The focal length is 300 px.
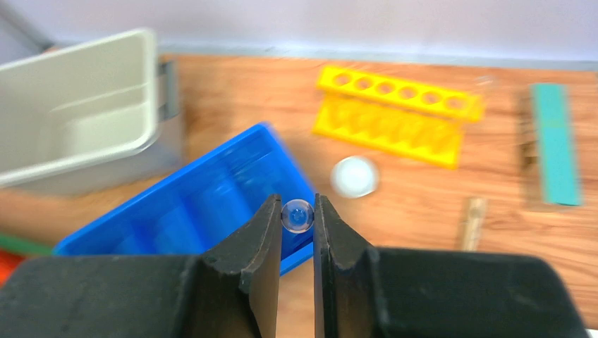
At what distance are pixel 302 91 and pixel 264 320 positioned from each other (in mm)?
517

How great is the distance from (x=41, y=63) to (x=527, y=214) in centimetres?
77.9

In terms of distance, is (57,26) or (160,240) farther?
(57,26)

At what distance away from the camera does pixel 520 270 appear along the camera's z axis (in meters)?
0.033

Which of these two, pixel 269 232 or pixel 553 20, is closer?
pixel 269 232

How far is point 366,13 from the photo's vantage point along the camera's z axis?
50.7 centimetres

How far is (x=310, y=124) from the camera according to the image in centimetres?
53.3

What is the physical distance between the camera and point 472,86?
1.697ft

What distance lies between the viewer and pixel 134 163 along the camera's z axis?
0.448 meters

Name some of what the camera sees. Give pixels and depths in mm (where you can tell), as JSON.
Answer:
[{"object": "clear round dish", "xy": [355, 176]}, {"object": "yellow rack", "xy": [398, 115], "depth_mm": 454}]

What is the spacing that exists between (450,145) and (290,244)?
0.289m

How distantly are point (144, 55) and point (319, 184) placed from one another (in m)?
0.362

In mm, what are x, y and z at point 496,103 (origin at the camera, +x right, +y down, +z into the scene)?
(333, -107, 500)

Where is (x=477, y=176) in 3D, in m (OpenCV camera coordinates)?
(0.278, 0.014, 0.461)

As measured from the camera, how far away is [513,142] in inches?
18.57

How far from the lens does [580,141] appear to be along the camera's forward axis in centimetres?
45.8

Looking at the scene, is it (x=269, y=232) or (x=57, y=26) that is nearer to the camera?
(x=269, y=232)

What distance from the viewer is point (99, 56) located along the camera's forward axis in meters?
0.489
